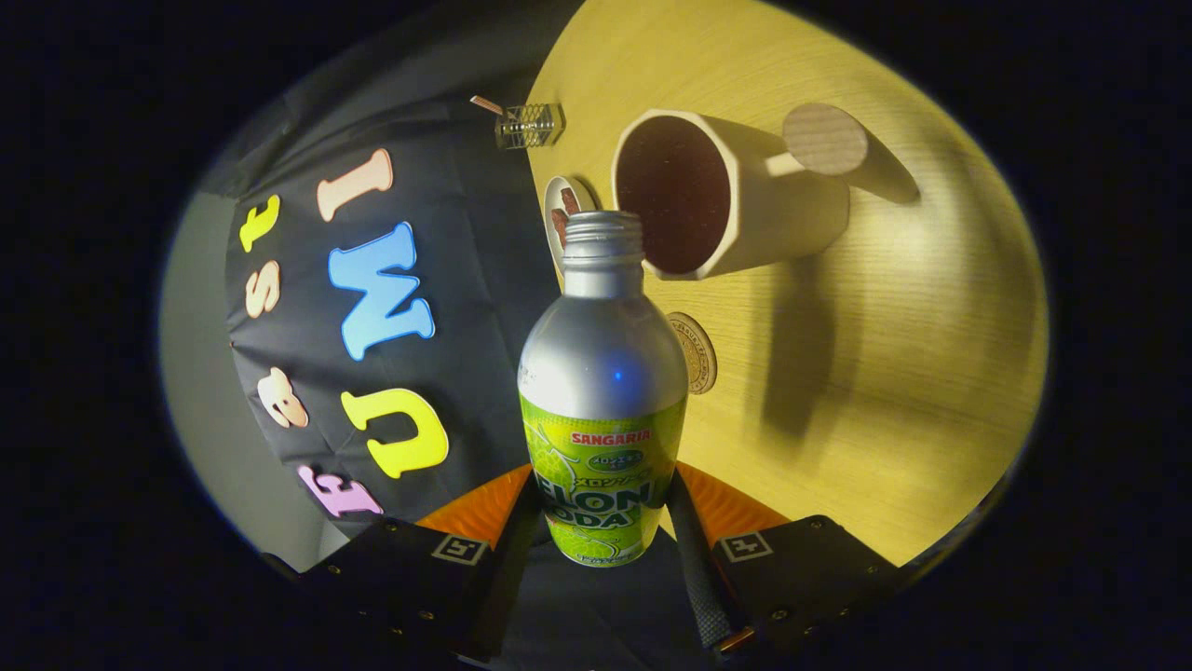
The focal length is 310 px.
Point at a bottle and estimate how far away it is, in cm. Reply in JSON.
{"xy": [603, 410], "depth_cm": 8.6}
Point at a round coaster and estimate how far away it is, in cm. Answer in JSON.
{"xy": [697, 352], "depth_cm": 29.8}
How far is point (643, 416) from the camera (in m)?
0.089
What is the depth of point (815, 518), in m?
0.067
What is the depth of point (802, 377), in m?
0.192
